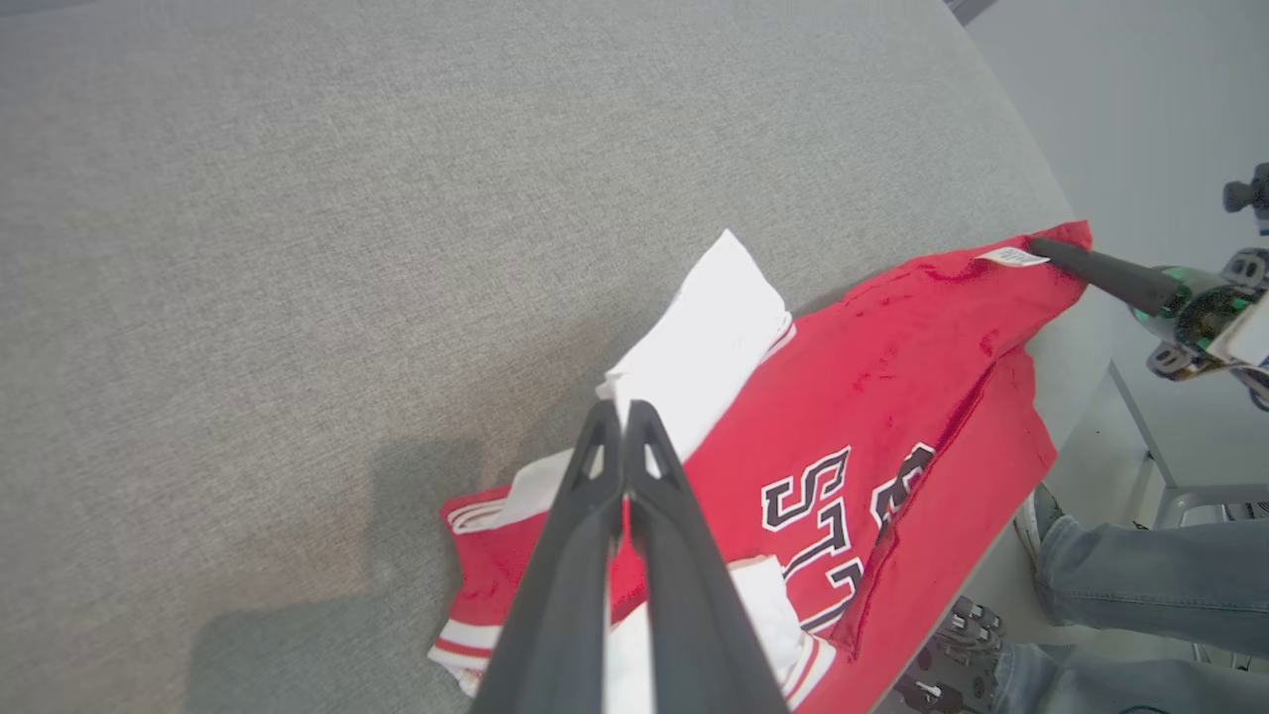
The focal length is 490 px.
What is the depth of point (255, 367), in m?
0.177
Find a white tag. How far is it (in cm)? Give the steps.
Pixel: (1011, 256)
Opposite edges: (985, 252), (1044, 262)
Span in pixels = √((1044 − 985)² + (262 − 252)²) = 60 px
Physical span ≈ 3.8 cm
Depth = focal length × physical span / span in pixels = 490 × 3.8 / 60 = 31.0 cm
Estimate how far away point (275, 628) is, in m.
0.159
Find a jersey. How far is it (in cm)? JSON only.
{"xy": [878, 427], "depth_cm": 27.8}
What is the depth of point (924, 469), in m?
0.289
